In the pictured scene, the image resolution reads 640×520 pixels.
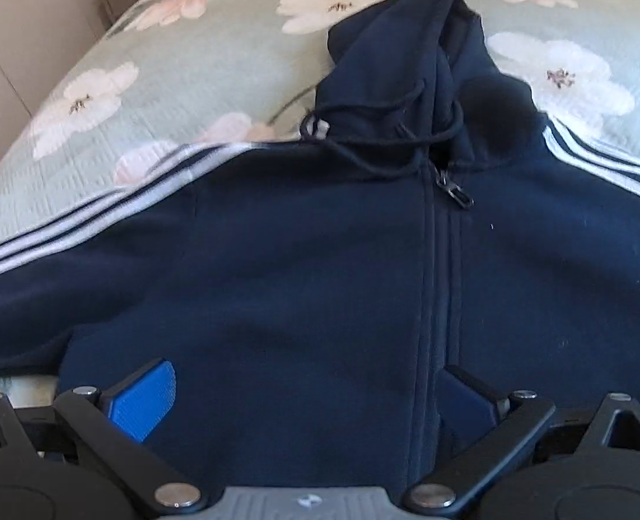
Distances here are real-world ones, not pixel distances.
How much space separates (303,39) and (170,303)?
36.3cm

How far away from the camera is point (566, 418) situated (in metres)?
0.09

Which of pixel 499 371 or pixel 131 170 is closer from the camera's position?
pixel 499 371

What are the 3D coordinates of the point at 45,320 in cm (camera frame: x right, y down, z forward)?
(-20.0, 4.4, 27.5)

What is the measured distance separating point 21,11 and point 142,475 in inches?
62.53

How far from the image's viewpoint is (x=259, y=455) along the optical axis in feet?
0.72

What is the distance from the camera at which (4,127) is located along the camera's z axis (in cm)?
107.1

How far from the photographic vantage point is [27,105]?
1.15m

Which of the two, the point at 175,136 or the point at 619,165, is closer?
the point at 619,165

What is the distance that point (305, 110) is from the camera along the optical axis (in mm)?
385

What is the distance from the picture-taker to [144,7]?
0.69 metres

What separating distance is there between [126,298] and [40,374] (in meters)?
0.09

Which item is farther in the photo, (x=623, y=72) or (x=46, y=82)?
(x=46, y=82)

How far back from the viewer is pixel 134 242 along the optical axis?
1.036 feet

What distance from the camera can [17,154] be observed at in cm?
44.3

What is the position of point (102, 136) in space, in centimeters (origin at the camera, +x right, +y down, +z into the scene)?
(-23.3, -13.4, 41.8)

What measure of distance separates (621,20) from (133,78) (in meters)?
0.70

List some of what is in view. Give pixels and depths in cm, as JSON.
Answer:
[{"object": "floral bedspread", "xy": [206, 42], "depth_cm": 52.1}, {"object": "navy hoodie", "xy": [310, 269], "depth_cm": 27.7}]
